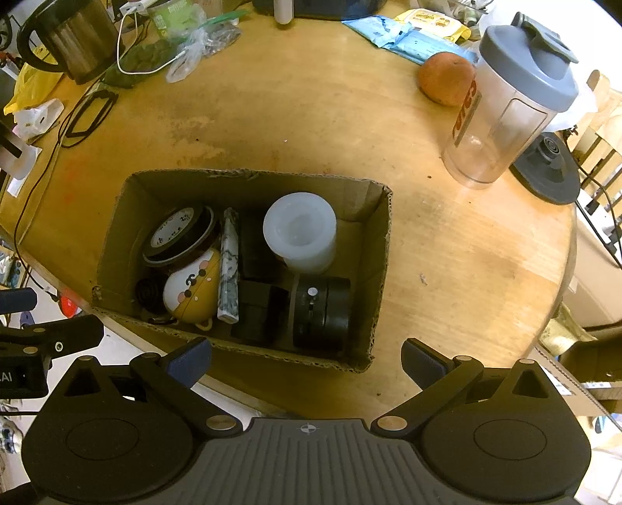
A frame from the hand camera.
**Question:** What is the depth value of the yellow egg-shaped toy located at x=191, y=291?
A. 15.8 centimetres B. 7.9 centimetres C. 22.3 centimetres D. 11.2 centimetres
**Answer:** C

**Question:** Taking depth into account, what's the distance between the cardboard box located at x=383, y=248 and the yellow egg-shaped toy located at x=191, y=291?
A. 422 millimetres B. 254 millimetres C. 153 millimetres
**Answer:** C

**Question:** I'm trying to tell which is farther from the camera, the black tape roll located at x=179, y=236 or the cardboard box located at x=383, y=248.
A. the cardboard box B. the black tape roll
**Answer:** B

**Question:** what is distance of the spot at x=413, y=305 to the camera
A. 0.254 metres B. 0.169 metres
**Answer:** A

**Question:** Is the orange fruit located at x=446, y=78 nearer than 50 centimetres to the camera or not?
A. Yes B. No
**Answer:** A

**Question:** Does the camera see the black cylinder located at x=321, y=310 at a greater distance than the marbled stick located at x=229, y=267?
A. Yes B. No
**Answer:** B

